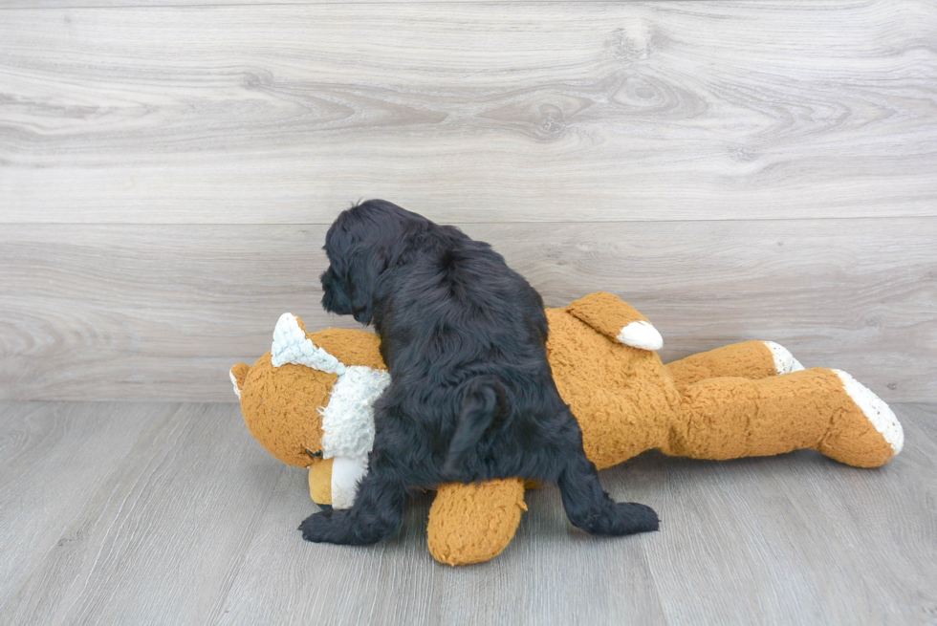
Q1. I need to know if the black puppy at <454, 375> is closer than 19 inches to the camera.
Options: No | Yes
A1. No

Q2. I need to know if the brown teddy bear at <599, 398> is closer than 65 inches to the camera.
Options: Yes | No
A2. Yes

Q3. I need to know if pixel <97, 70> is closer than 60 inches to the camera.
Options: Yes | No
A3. Yes

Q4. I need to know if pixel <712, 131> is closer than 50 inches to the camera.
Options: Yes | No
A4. Yes

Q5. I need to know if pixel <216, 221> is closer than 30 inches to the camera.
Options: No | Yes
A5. No

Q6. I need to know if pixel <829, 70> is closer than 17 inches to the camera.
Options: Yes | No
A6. No

